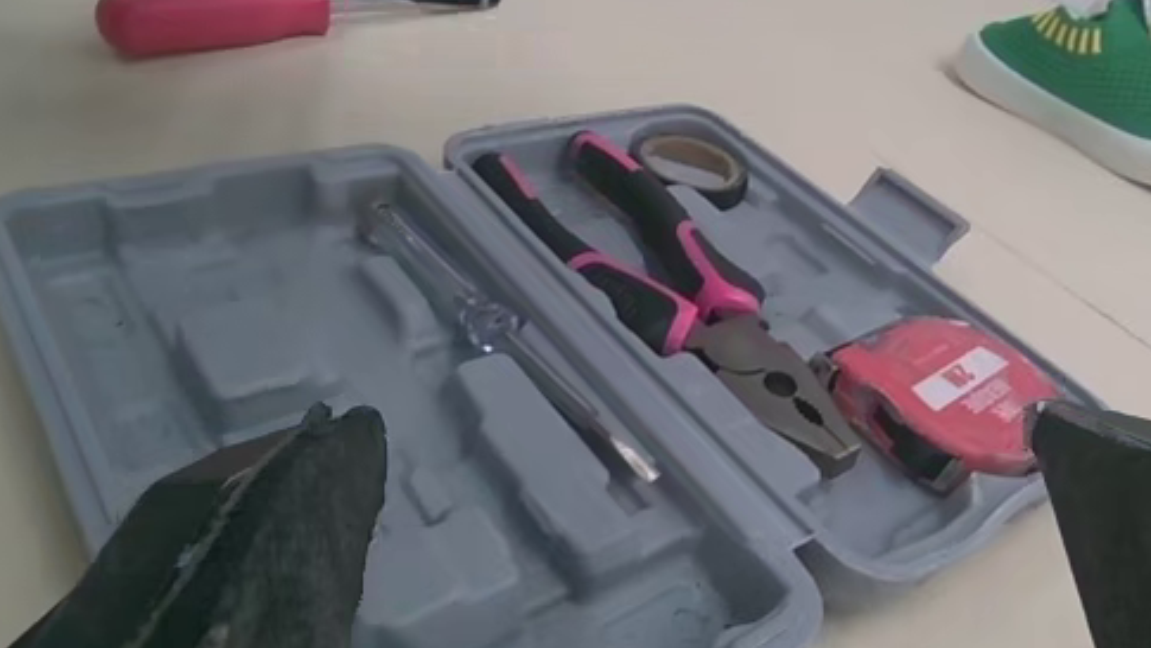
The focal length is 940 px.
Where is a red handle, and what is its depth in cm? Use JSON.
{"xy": [155, 20], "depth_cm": 32.7}
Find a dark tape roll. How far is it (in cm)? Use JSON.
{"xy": [682, 157], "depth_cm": 33.5}
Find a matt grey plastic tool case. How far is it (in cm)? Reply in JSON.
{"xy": [566, 618], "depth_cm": 18.2}
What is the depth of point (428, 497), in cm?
19.0
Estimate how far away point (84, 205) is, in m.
0.234
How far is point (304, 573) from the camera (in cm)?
7.6
